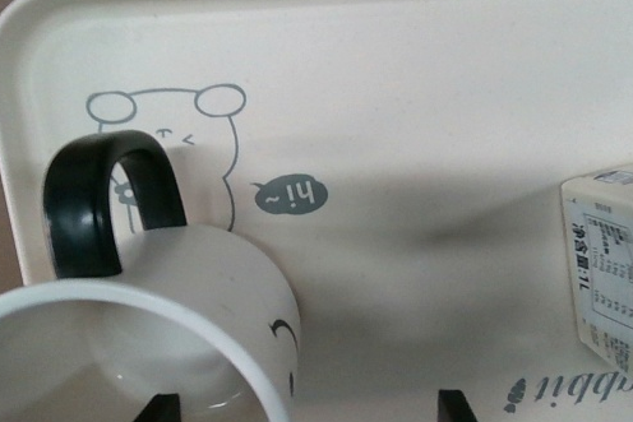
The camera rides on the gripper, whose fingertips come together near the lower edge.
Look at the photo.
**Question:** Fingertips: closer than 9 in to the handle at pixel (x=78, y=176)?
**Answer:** Yep

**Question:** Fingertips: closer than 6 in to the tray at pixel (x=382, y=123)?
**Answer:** Yep

